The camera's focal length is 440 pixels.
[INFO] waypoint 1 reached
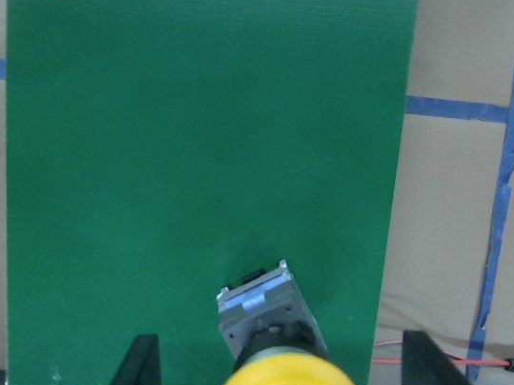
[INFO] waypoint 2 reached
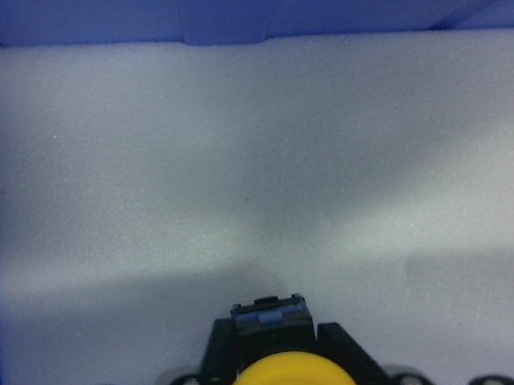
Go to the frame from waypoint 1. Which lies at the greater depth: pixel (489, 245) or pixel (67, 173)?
pixel (489, 245)
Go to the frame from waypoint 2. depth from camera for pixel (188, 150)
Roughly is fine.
190 millimetres
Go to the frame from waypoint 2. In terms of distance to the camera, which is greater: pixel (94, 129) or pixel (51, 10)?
pixel (94, 129)
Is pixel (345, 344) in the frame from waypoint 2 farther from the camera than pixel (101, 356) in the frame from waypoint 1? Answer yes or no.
no
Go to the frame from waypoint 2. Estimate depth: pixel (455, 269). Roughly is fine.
203 millimetres
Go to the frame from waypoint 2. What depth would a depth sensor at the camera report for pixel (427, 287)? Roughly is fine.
203 millimetres
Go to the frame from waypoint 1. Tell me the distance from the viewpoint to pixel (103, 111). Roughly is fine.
160 millimetres
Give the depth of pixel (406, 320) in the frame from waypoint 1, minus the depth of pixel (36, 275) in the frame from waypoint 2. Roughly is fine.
82 millimetres
